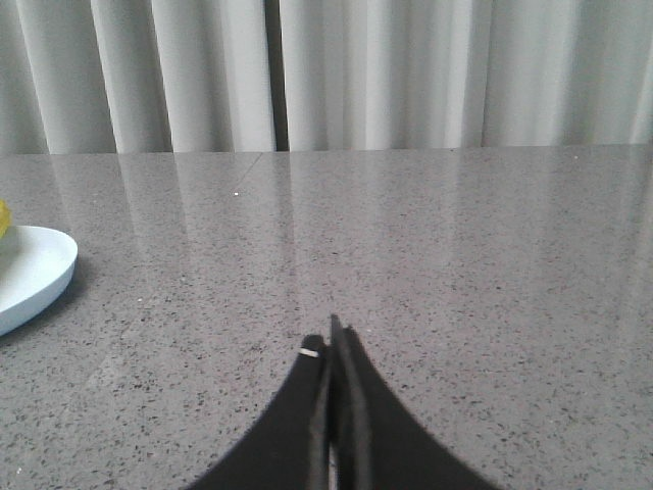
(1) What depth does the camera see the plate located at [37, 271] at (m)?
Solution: ~0.382 m.
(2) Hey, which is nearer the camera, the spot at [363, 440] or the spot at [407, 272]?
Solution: The spot at [363, 440].
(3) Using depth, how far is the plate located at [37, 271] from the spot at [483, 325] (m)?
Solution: ~0.323 m.
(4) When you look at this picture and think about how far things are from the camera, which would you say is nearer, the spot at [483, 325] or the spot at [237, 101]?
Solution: The spot at [483, 325].
